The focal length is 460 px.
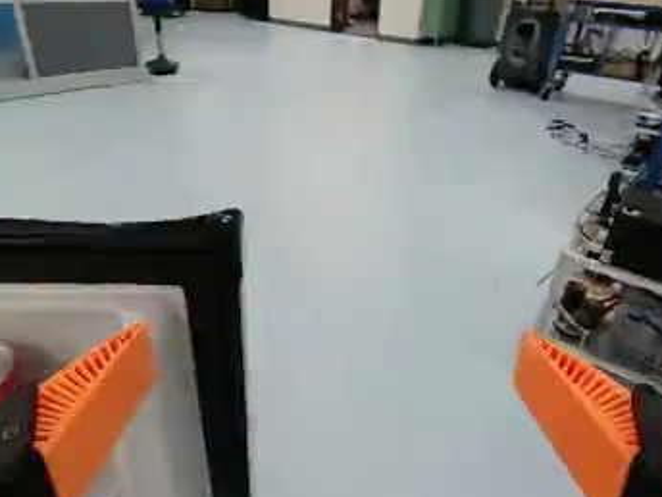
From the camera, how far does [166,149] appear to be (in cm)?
263.0

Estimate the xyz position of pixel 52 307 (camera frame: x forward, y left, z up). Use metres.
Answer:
(0.270, 0.161, -0.034)

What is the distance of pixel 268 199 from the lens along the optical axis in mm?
2173

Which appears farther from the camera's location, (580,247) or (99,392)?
(580,247)

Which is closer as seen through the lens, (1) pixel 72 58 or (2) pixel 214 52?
(1) pixel 72 58

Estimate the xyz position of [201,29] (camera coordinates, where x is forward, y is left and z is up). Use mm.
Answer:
(6648, 1902, 3197)

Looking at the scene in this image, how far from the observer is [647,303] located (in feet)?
3.77

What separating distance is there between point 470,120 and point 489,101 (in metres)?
0.74

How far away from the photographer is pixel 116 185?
2.20 m

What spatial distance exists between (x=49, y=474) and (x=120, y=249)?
161 mm

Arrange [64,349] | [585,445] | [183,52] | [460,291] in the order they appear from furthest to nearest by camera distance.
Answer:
[183,52]
[460,291]
[64,349]
[585,445]

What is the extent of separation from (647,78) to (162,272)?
476.7 centimetres

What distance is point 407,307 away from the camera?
153.8 centimetres

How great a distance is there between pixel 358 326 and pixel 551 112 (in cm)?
327.4

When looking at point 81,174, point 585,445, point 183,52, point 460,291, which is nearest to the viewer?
point 585,445

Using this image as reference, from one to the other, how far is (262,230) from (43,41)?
264.1 cm

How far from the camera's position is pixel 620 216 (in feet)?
3.50

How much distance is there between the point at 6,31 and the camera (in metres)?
3.08

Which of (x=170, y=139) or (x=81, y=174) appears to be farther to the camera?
(x=170, y=139)

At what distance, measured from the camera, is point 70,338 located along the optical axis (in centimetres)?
28.7

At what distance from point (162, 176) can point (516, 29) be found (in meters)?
3.60

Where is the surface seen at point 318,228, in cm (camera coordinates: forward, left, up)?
(195.5, 5.5, 8.8)

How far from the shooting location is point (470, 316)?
1.51 meters
